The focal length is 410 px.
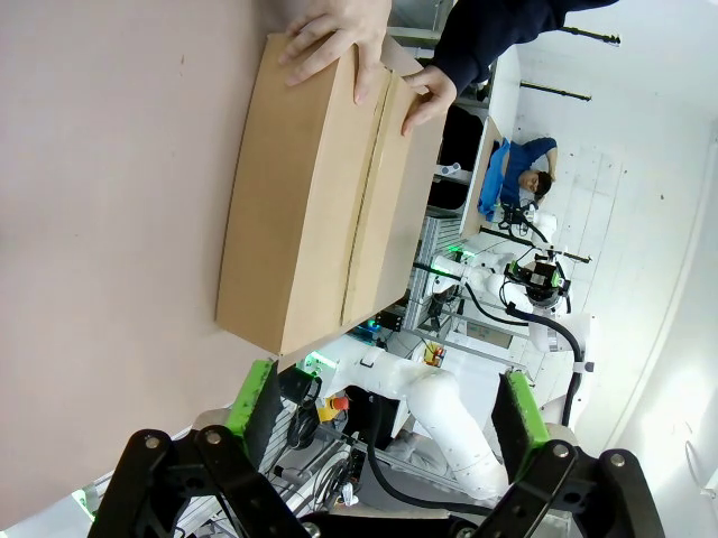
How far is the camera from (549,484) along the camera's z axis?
0.079 meters

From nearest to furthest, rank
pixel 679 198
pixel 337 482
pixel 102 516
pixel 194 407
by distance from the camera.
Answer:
pixel 102 516, pixel 194 407, pixel 337 482, pixel 679 198

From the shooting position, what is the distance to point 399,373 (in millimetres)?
964

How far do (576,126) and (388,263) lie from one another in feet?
9.300

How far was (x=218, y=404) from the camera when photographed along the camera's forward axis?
1.709ft

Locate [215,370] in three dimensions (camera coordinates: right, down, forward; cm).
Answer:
(-18.9, 12.3, 50.1)

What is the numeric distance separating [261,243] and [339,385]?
2.217ft

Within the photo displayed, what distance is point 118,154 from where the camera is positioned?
0.966 feet

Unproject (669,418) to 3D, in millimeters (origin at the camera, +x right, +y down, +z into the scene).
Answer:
(2433, 1126, 2419)

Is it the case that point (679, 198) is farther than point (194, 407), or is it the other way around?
point (679, 198)

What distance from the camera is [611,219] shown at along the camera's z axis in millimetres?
2944

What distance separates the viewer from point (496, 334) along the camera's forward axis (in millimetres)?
2929

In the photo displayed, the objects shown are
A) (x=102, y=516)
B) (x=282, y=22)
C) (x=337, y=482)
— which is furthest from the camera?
(x=337, y=482)

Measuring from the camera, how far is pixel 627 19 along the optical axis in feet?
7.511

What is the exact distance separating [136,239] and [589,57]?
3.562 m

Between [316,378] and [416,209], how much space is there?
512mm

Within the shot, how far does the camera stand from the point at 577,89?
2.788 meters

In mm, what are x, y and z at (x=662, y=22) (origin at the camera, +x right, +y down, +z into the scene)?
(2404, -2020, 2124)

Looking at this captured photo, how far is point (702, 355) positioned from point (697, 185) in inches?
55.82

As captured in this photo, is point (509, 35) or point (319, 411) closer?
point (509, 35)

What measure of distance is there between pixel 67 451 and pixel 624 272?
12.136 feet

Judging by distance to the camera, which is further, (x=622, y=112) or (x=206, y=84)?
(x=622, y=112)

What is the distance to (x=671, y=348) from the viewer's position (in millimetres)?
2834
